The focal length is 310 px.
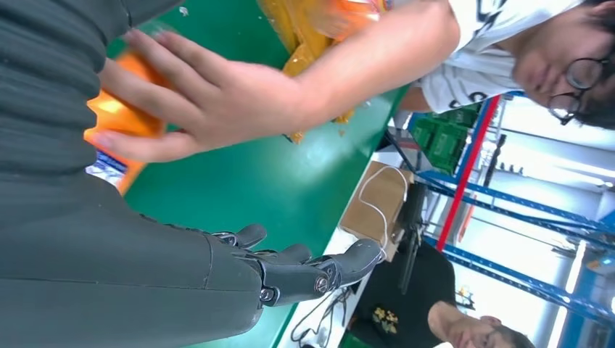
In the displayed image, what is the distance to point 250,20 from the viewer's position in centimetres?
40.1

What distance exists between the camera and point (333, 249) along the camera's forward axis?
32.99 inches

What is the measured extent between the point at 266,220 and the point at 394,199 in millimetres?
419

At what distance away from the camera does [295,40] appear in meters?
0.474

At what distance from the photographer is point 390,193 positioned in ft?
2.795

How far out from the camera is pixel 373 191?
86.4cm

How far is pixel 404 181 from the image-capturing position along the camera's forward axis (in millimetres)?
856

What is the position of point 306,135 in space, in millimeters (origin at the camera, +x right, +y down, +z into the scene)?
(0, -79, 584)

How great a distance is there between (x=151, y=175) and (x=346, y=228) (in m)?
0.590

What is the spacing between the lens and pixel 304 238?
697 mm

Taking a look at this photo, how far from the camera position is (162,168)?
358 mm

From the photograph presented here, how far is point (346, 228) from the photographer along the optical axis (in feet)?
2.778

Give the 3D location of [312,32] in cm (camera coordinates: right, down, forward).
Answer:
(0.9, -23.1, 49.2)

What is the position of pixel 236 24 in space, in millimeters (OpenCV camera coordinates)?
(-86, -191, 385)
